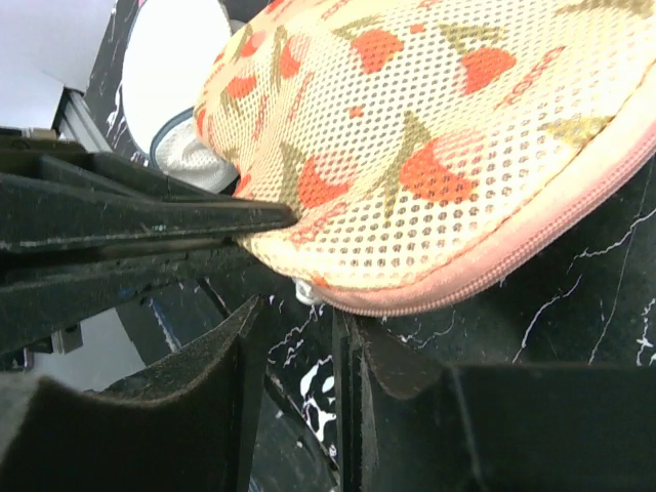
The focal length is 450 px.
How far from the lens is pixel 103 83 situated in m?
0.601

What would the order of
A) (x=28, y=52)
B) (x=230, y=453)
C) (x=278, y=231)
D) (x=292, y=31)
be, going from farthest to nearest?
(x=28, y=52)
(x=292, y=31)
(x=278, y=231)
(x=230, y=453)

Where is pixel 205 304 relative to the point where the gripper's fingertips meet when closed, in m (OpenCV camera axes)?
(-0.100, 0.034, 0.247)

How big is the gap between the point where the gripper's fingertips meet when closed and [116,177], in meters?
0.077

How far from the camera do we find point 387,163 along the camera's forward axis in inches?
4.93

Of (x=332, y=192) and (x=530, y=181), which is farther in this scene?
(x=332, y=192)

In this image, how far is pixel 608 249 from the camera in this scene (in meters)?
0.199

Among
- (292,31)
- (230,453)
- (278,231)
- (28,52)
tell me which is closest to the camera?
(230,453)

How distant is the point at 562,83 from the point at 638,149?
0.023 m

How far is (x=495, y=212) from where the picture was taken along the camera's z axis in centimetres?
9.2

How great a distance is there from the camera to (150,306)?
1.502 feet

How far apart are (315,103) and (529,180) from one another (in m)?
0.096

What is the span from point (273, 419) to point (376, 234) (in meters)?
0.265

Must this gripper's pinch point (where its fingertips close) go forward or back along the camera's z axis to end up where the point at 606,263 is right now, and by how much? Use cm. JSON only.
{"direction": "forward", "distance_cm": 5.0}

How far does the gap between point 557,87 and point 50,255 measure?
0.132 m

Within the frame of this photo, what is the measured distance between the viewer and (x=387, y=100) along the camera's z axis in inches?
5.73

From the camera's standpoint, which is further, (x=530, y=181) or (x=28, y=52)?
(x=28, y=52)

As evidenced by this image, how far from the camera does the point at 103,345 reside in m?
0.524

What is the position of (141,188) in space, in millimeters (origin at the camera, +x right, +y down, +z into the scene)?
(-64, -20, 151)

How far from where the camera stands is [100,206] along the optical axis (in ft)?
0.361

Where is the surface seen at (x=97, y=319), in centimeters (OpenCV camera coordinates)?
(-28.3, 9.0, 54.0)

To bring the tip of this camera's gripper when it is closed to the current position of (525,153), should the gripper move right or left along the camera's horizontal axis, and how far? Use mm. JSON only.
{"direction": "right", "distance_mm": 51}

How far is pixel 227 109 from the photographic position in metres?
0.222

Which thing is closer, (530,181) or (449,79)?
(530,181)

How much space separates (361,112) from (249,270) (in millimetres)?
231

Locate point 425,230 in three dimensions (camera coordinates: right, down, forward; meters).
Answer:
(0.022, -0.004, 0.099)

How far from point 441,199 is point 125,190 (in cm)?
8.9
